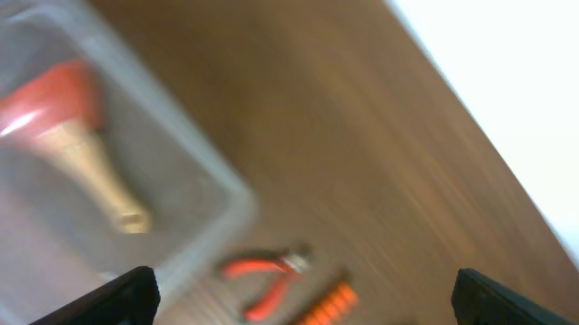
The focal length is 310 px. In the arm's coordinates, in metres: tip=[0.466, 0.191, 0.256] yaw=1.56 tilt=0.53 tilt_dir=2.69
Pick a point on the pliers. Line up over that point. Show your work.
Pliers: pixel (290, 264)
Going straight down, the gripper lands at: (246, 210)
Gap right in the picture ~ 0.053 m
Gap up in the picture ~ -0.063 m
Picture right, in the arm's axes = (cos(yaw), sin(yaw)) = (cos(1.56), sin(1.56)) = (0.011, 1.000)
Picture up, in the arm's axes = (-sin(yaw), cos(yaw)) = (-1.000, 0.011)
Move = gap right * picture right + gap up * picture up = 0.053 * (0.011, 1.000) + (-0.063) * (-1.000, 0.011) = (0.064, 0.052) m
New position = tip + move = (0.466, 0.191) + (0.064, 0.052) = (0.530, 0.243) m
Distance to move = sqrt(0.064**2 + 0.052**2) = 0.082 m
Lined up already (within 0.02 m)? 0.082 >= 0.02, so no
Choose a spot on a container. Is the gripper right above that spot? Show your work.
Container: pixel (64, 252)
Going straight down, the gripper lands at: (246, 210)
Gap right in the picture ~ -0.183 m
Gap up in the picture ~ -0.041 m
Picture right, in the arm's axes = (cos(yaw), sin(yaw)) = (cos(1.56), sin(1.56)) = (0.011, 1.000)
Picture up, in the arm's axes = (-sin(yaw), cos(yaw)) = (-1.000, 0.011)
Move = gap right * picture right + gap up * picture up = -0.183 * (0.011, 1.000) + (-0.041) * (-1.000, 0.011) = (0.039, -0.183) m
New position = tip + move = (0.466, 0.191) + (0.039, -0.183) = (0.505, 0.008) m
Distance to move = sqrt(0.039**2 + (-0.183)**2) = 0.187 m
Lined up (within 0.02 m)? 0.187 >= 0.02, so no
